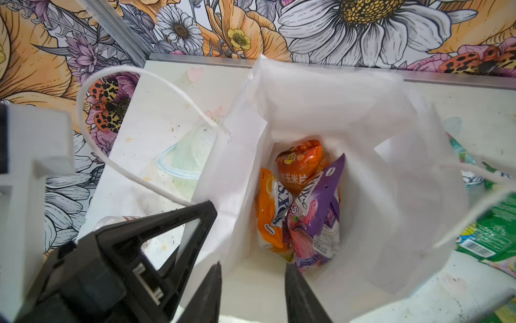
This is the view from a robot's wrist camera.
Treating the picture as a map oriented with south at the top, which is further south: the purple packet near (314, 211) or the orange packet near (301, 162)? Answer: The orange packet.
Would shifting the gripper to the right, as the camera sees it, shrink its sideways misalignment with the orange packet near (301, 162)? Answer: Yes.
